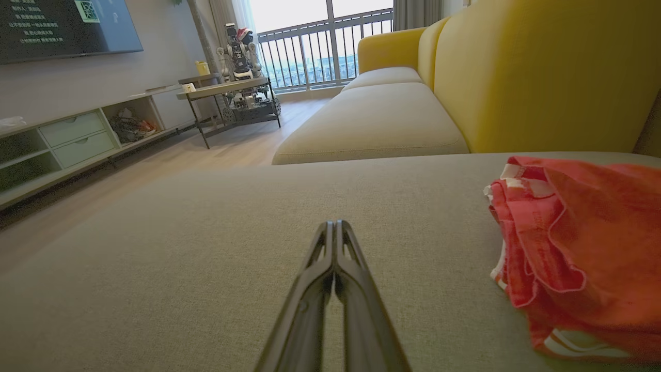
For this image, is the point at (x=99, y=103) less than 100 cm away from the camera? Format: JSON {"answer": false}
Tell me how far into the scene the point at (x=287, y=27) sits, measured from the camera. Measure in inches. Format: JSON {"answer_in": 146.4}
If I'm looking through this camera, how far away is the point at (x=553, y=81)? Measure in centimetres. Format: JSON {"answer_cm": 48.2}
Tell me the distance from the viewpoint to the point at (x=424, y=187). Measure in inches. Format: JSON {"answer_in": 14.0}
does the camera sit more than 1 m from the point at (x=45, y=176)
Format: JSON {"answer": true}
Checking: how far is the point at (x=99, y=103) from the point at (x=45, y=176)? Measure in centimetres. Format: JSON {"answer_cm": 94.4}
